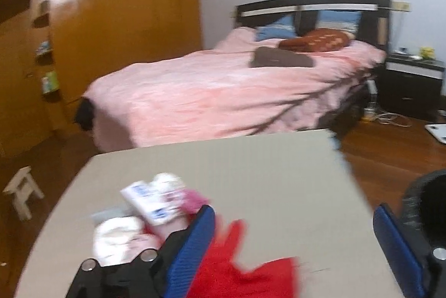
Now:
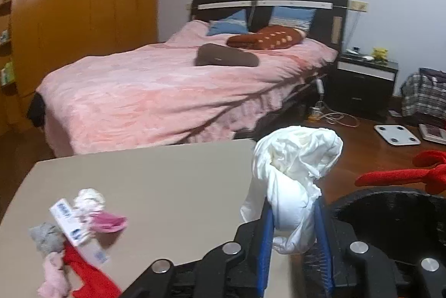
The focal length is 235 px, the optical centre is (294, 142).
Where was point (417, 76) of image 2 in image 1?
out of view
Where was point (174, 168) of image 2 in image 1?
[254, 156]
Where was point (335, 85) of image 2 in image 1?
[385, 86]
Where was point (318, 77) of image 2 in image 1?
[369, 78]
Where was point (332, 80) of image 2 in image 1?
[382, 81]
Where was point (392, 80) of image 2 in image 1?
[441, 78]
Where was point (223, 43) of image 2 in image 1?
[275, 47]
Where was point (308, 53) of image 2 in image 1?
[358, 54]
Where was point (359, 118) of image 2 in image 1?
[411, 118]
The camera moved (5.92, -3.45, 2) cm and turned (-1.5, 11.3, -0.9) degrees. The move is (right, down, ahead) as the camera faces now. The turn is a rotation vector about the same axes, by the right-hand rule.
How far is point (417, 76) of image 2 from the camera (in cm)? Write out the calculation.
Same point in image 1: out of view, so can't triangulate
Depth by eye ≈ 163.5 cm
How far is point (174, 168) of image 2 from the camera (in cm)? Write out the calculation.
Same point in image 1: (254, 156)
Lens distortion: too large to triangulate
Depth by eye ≈ 37.5 cm
